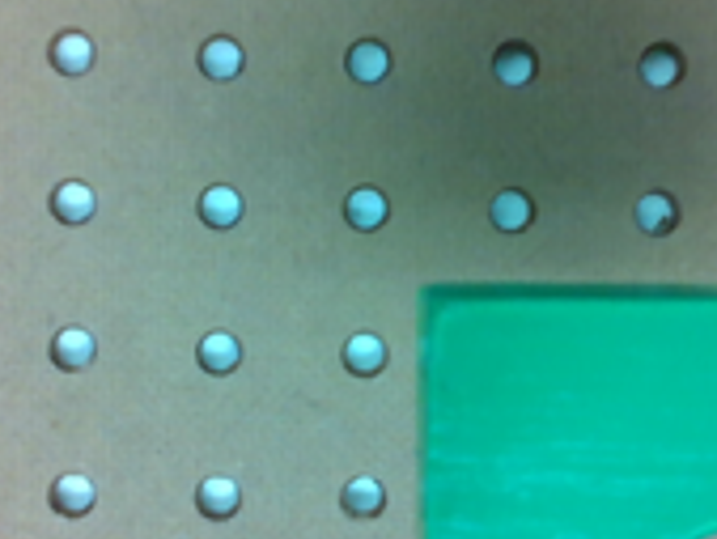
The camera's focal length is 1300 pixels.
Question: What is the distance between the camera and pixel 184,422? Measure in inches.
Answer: 9.0 in

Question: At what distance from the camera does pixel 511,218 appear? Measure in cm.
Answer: 22.8 cm

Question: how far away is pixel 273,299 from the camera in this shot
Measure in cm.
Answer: 22.6 cm

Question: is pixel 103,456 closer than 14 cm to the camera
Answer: nope

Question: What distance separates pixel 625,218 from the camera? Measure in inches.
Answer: 8.9 in

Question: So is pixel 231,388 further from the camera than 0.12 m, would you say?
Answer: yep

